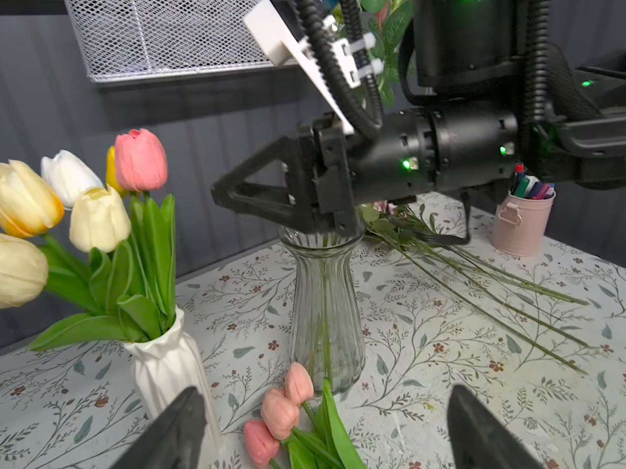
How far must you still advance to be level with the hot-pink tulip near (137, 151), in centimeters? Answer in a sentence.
Along where the gripper points, the separation between its tips and the hot-pink tulip near (137, 151) is 16.2 centimeters.
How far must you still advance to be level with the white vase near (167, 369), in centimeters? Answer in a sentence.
Along where the gripper points, the separation between its tips and the white vase near (167, 369) is 14.1 centimeters.
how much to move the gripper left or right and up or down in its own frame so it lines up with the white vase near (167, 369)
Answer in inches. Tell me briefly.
The gripper should go 5.4 inches left and 6.2 inches down.
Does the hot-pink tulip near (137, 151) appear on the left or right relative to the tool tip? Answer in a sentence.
The hot-pink tulip near (137, 151) is positioned to the gripper's left.
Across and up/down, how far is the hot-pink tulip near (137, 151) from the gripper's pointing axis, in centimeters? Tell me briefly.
Shift 12.9 centimeters left and 2.2 centimeters up.
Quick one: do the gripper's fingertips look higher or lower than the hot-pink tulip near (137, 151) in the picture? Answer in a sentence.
The gripper's fingertips are lower in the picture.
